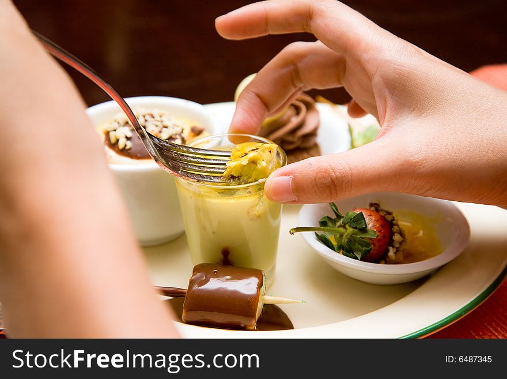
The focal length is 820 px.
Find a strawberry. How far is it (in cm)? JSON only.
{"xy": [356, 232], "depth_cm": 38.4}
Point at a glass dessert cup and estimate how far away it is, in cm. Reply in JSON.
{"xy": [231, 215], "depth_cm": 37.7}
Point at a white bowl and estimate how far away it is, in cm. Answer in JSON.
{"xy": [394, 203], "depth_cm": 42.6}
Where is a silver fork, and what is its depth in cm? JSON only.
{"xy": [155, 145], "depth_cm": 39.0}
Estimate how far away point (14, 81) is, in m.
0.216
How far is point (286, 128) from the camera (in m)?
0.485
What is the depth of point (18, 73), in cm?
21.7
